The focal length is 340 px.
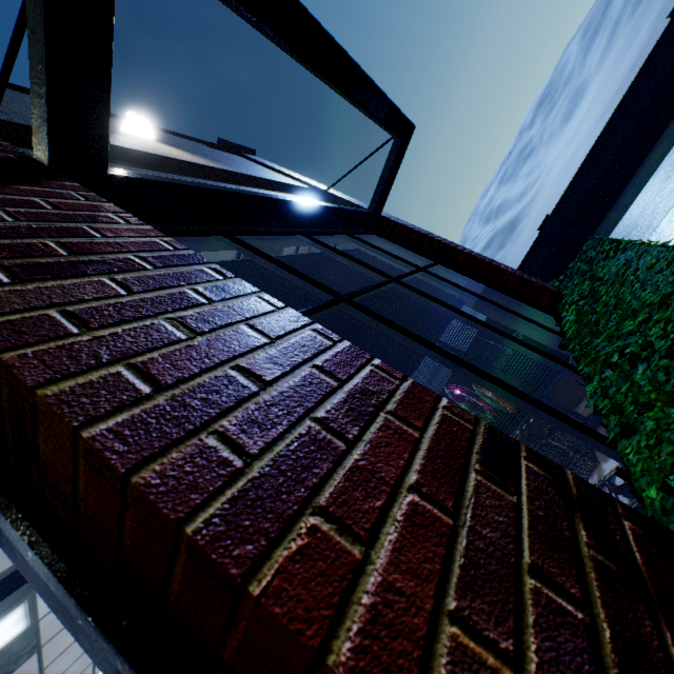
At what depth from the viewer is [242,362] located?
776 mm

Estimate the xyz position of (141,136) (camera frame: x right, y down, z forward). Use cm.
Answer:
(-222, -228, 383)

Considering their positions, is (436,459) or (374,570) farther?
(436,459)

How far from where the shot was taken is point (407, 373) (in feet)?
7.45

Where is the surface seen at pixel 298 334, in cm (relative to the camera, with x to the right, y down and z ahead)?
(-11, -1, 99)

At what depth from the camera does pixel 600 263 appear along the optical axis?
348 cm

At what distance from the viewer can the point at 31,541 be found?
596 mm

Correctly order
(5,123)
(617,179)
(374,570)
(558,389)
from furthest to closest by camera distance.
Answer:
(617,179) → (558,389) → (5,123) → (374,570)

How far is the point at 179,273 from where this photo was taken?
3.47 ft

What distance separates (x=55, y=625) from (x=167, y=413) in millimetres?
7752

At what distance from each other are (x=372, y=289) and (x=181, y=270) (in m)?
1.77

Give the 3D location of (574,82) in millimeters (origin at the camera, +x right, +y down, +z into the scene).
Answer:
(31359, -33584, 44500)

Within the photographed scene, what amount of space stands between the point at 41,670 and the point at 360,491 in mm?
8923

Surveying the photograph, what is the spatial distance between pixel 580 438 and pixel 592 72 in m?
55.9

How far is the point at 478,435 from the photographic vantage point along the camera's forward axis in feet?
2.81

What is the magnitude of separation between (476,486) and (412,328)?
8.00 ft

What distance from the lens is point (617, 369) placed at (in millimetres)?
1978

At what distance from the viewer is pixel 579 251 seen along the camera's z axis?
476 cm

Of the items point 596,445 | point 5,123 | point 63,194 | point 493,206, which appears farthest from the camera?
point 493,206

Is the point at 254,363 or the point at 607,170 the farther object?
the point at 607,170

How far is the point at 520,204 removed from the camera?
45.5 m

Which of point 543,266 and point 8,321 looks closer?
point 8,321

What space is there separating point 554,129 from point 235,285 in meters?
60.6
